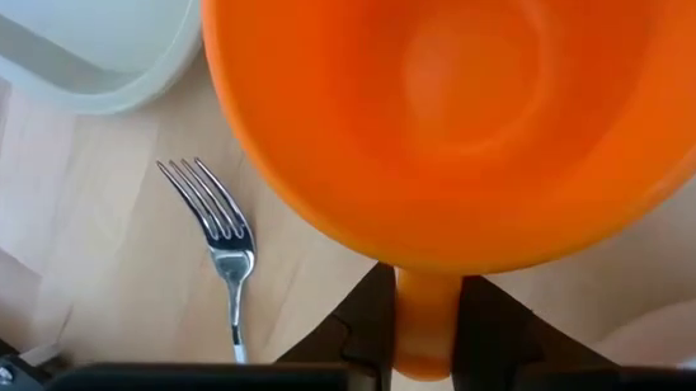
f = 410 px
Estimate how far from the lens pixel (603,69) is. Tell me briefly. -> Relative to the camera, pixel (603,69) sits at a depth of 8.0 cm.
Say which is nearer to the lens: pixel (41,259) or pixel (280,31). Tell me briefly. -> Depth-wise, of pixel (41,259) and pixel (280,31), the nearer is pixel (280,31).
So how far away from us is pixel (662,302) in this picture? Tell me briefly. -> In camera coordinates, pixel (662,302) has a depth of 14.6 cm.
Tell me: pixel (170,4) or pixel (76,141), which is nearer the camera? Tell me briefly. -> Weighing pixel (170,4) against pixel (76,141) for camera distance, the nearer is pixel (170,4).
Estimate how far pixel (603,69) lies from pixel (76,141) in the physical scene. Tell me briefly. -> The actual distance between pixel (76,141) and pixel (603,69) is close to 23.9 cm.
How much distance separates the camera from pixel (154,333)? Tell me briefly. -> Looking through the camera, pixel (154,333) is about 22.1 cm away.
Pixel (170,4) is how far from pixel (41,259)? Tell me briefly. -> A straight line from pixel (41,259) to pixel (170,4) would be 16.4 cm long.
